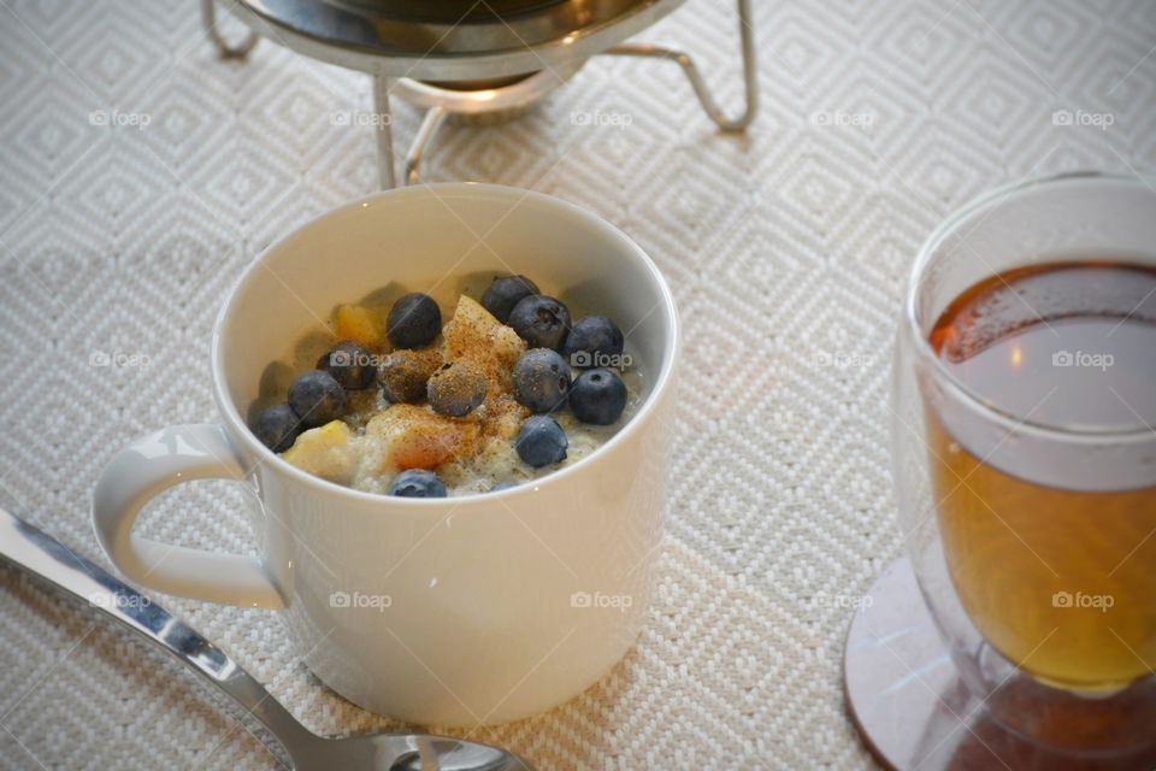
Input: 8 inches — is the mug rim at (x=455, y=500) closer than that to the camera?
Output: no
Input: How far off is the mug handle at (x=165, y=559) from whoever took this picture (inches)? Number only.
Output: 18.7
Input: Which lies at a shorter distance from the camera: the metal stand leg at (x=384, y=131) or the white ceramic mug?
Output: white ceramic mug
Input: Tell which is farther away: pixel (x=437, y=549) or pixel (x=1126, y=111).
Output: pixel (x=1126, y=111)
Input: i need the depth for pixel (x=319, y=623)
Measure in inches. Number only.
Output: 18.6
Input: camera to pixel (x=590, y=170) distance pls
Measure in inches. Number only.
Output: 25.0
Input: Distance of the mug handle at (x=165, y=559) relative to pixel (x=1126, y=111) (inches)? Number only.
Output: 12.5
